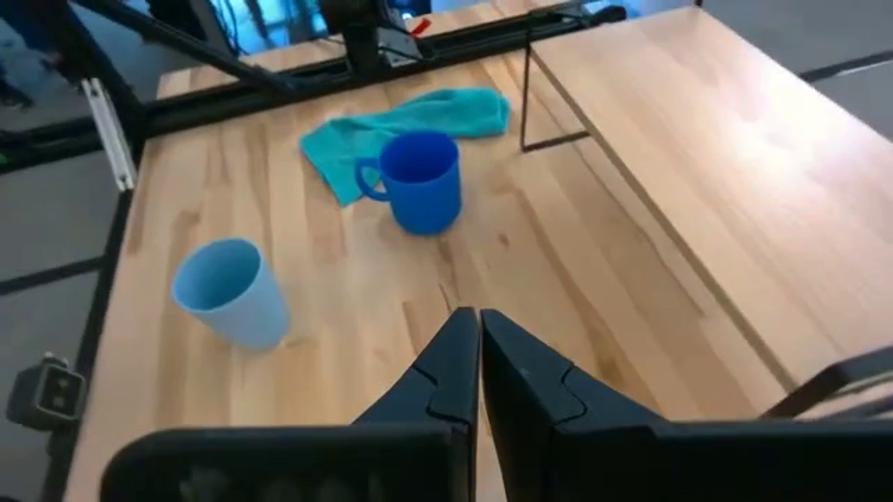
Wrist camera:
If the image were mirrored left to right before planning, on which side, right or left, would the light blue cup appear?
right
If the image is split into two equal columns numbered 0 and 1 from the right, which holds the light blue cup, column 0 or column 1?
column 1
